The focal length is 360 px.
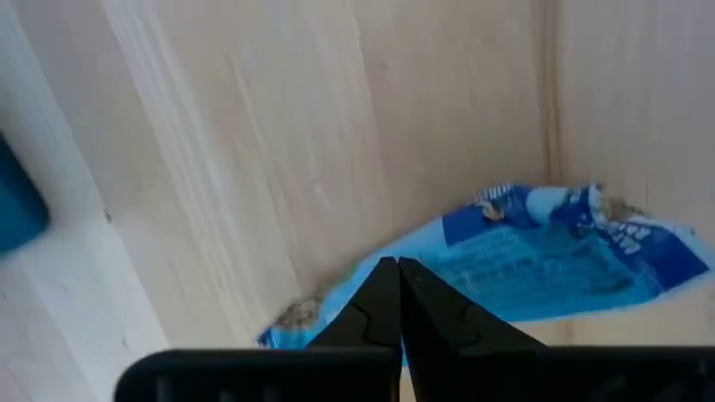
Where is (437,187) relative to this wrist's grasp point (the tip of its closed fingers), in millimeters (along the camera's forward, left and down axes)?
(18, -17, -25)

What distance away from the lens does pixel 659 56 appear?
0.09 m

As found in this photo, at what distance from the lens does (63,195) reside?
194 millimetres

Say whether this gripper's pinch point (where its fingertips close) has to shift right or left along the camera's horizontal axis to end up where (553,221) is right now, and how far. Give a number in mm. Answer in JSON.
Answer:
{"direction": "right", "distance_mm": 44}

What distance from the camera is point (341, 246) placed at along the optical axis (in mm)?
151

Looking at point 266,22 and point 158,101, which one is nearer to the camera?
point 266,22

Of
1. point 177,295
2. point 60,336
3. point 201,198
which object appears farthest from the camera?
point 60,336

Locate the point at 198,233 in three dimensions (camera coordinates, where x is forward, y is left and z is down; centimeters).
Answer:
(17.7, 7.9, 1.4)

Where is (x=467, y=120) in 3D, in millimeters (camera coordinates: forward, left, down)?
(115, -34, -27)

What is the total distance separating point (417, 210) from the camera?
0.13 metres

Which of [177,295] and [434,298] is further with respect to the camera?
[177,295]

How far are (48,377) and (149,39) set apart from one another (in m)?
0.31

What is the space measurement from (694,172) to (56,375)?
0.42 m

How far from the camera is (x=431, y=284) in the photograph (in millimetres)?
85

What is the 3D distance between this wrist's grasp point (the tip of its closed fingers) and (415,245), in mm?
22

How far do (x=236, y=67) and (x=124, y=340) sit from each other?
0.21m

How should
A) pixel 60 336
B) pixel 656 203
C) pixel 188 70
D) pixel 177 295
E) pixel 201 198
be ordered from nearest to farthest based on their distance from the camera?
pixel 656 203, pixel 188 70, pixel 201 198, pixel 177 295, pixel 60 336

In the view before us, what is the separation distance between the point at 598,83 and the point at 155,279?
0.730ft

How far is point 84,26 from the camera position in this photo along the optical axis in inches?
5.82

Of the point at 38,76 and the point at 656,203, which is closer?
the point at 656,203

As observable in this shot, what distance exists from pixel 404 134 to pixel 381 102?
0.01m

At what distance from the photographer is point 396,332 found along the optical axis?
6.4 cm

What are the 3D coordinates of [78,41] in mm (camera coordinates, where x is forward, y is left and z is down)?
(152, 120, -69)

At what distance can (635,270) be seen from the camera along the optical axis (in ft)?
0.30

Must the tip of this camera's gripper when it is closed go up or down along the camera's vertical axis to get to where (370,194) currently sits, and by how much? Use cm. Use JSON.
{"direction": "up", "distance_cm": 2.3}

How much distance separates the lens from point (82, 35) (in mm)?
150

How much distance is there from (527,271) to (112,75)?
0.18 m
